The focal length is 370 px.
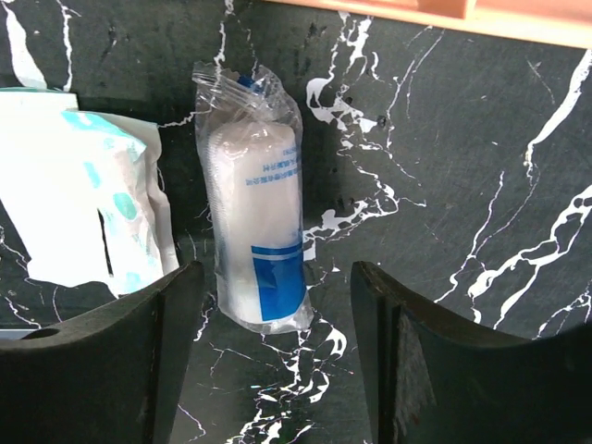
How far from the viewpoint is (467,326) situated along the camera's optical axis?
0.078 metres

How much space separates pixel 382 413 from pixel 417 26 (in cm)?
12.4

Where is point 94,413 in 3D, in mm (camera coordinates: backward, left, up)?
(-67, 37, -35)

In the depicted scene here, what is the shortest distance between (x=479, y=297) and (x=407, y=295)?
0.428 feet

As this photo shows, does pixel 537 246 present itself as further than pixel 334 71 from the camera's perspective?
Yes

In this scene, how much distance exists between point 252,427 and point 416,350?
0.776 ft

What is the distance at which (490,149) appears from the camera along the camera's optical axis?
0.502ft

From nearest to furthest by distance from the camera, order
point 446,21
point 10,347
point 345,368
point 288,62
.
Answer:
point 10,347 < point 446,21 < point 288,62 < point 345,368

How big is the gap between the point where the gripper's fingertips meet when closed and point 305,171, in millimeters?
41

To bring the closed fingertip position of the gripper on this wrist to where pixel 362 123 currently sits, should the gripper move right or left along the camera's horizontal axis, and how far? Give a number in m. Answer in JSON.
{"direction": "right", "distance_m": 0.034}

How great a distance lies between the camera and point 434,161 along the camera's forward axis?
0.154 meters

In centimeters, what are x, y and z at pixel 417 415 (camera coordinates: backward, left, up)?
(-7.6, -2.5, -4.0)

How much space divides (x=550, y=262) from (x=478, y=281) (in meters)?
0.040

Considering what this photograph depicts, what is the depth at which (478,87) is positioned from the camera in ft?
0.451

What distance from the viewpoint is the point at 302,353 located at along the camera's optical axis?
222 millimetres

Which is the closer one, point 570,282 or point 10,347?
point 10,347

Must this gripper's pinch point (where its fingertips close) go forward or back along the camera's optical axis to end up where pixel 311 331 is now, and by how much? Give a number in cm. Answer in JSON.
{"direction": "forward", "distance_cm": 6.1}

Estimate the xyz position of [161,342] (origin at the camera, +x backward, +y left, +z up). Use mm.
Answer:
(-97, 36, -31)

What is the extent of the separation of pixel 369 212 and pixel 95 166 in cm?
11.4

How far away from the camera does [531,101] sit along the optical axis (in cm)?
14.2

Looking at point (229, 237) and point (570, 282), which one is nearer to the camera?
point (229, 237)

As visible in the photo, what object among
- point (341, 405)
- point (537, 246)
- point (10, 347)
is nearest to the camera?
point (10, 347)

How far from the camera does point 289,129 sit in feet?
0.398

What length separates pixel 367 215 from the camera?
167 millimetres

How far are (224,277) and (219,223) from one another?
0.026 meters

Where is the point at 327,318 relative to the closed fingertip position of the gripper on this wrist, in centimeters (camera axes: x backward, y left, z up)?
(-5.6, -2.6, -3.6)

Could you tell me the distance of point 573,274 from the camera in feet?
0.667
